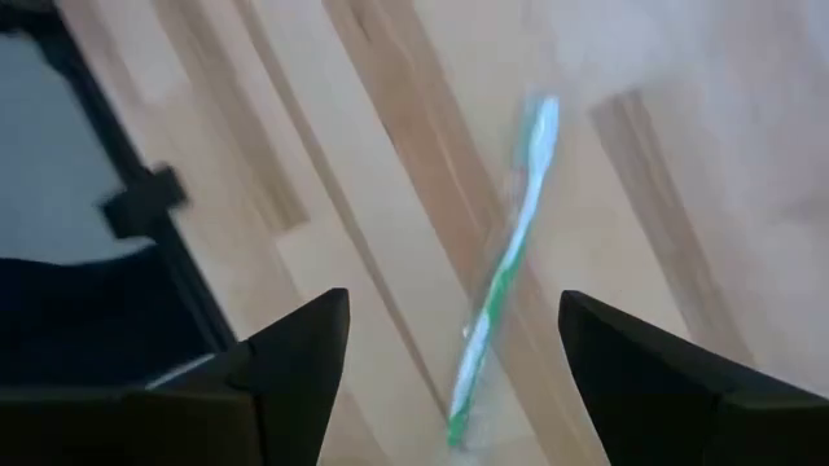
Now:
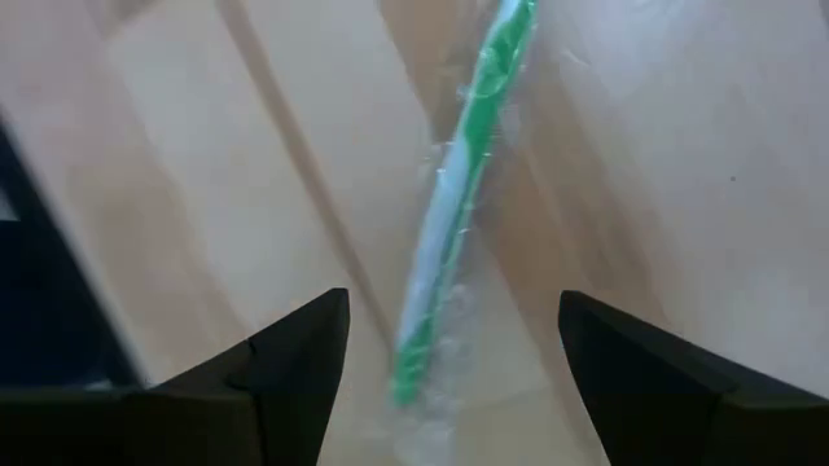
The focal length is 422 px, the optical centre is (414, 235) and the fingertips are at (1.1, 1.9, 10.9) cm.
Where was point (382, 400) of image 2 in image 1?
[438, 446]
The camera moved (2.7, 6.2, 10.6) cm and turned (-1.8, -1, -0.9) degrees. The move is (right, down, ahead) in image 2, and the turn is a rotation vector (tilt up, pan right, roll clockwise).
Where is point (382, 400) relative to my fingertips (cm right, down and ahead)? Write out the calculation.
Same point in image 1: (438, 446)
Lens distortion: small
Without the rotation = (438, 446) rotated by (1.8, 1, 0.9) degrees = (442, 430)
Disparity in x = 442 - 382 = 60 px
Pixels from centre = 442 - 414 = 28 px
Depth = (focal length * move right - pixels from centre * move ahead) / disparity = (422 * 2.7 - 28 * 10.6) / 60 = (1139.4 - 296.8) / 60 = 842.6 / 60 = 14.0 cm
Right of the camera = (x - centre x) * depth / focal length = (382 - 414) * 14.0 / 422 = -1.1 cm
Down from the camera = (y - centre y) * depth / focal length = (400 - 235) * 14.0 / 422 = 5.5 cm
From the fingertips = (right, down, depth) - fingertips = (-1.1, 5.5, 14.0) - (1.1, 1.9, 10.9) = (-2.2, 3.6, 3.1) cm
Would the fingertips close on that exact spot? no
